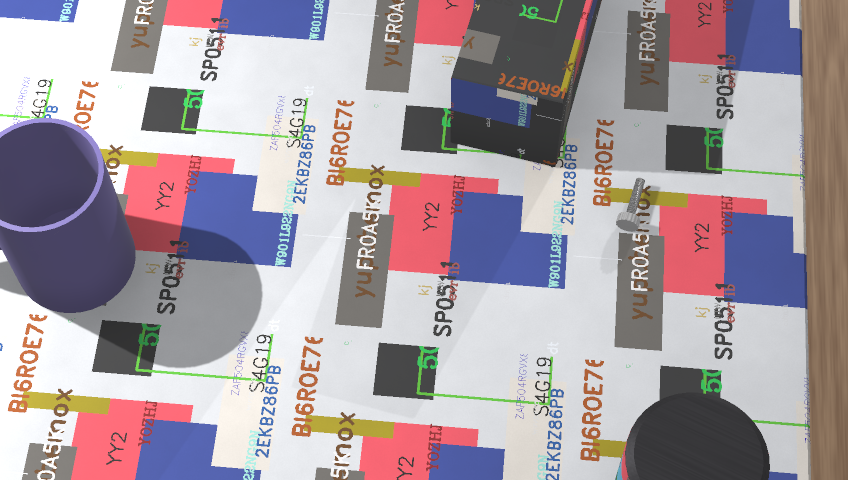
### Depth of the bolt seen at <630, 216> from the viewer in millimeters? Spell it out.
Nine hundred eighty-five millimetres

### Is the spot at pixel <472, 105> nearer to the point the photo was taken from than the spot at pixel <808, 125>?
Yes

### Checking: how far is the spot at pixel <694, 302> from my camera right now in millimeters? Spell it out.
Nine hundred seventy-three millimetres

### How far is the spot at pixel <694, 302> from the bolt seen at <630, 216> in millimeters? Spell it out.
Sixty-six millimetres

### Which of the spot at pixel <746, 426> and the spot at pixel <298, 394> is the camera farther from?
The spot at pixel <298, 394>

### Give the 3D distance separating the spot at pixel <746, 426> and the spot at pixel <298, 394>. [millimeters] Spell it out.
Two hundred seventy-three millimetres

